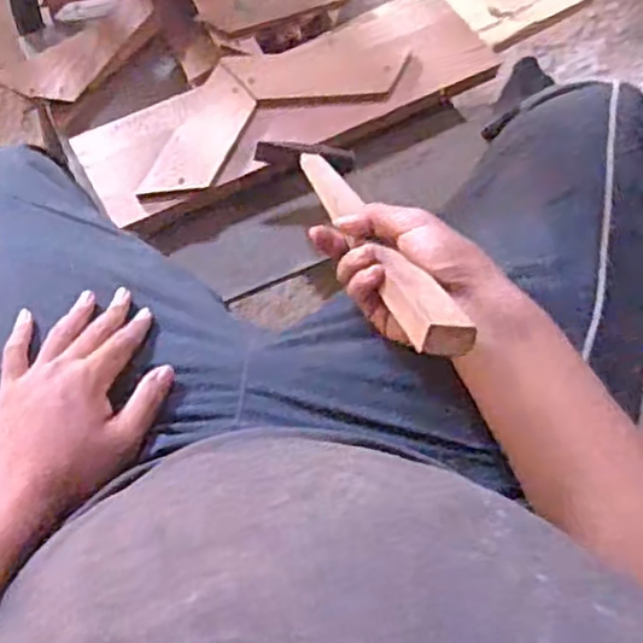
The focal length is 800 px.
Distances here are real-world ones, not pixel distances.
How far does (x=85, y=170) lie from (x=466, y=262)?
0.38 meters

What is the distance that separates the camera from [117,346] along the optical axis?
20.81 inches

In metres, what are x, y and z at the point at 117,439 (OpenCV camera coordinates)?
(-0.130, 0.075, 0.498)

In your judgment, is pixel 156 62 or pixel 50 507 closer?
pixel 50 507

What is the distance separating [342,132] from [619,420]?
392 mm

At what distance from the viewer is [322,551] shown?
301mm

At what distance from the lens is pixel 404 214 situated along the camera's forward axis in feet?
1.76

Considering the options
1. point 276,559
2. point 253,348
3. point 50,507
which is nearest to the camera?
point 276,559

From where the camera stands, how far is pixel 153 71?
81.5 centimetres

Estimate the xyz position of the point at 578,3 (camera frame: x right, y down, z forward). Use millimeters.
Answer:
(274, -346, 887)

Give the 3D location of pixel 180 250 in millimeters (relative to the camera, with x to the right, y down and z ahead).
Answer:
(-127, -64, 701)

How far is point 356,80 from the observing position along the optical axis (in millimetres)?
779

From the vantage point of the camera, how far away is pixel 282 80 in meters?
0.76

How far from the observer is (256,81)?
756 millimetres

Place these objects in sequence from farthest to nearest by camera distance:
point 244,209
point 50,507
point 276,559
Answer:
point 244,209, point 50,507, point 276,559

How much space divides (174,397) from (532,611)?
0.30 m

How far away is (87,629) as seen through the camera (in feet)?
0.89

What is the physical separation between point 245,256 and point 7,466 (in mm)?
310

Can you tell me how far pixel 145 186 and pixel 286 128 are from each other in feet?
0.48

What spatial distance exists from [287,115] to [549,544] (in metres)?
0.52

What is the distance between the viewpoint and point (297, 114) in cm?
75.3

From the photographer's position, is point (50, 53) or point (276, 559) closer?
point (276, 559)
